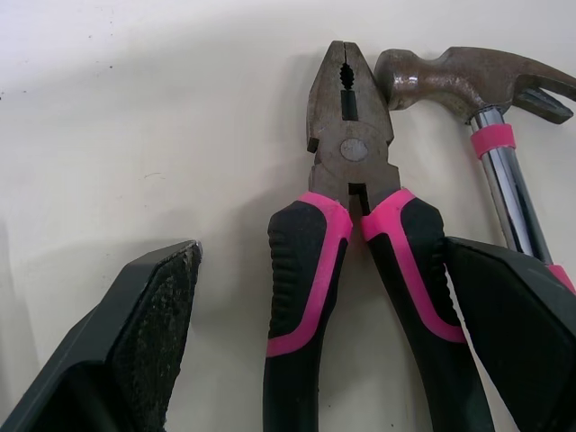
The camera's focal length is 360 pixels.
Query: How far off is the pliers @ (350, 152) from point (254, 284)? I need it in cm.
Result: About 4.8cm.
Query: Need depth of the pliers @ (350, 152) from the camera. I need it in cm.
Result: About 10.3cm.
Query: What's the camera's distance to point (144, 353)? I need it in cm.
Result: About 6.4cm.
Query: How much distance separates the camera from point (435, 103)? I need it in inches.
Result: About 5.1in.
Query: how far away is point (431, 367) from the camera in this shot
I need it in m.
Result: About 0.083m.
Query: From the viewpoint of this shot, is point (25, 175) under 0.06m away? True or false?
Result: False.
